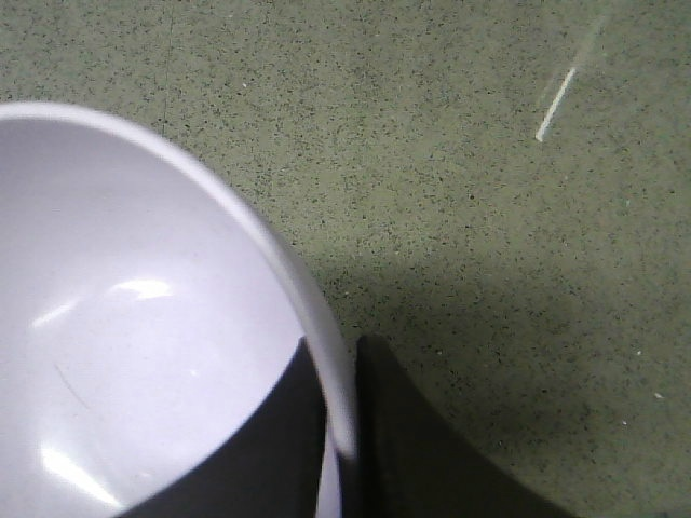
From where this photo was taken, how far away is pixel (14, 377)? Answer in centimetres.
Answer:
15.4 cm
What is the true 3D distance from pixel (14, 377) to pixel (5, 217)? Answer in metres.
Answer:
0.047 m
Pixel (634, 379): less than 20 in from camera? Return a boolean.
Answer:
true
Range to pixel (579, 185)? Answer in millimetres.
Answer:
404 mm
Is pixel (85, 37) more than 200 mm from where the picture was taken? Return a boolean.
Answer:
true
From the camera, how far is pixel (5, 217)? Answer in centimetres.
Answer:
14.2 cm
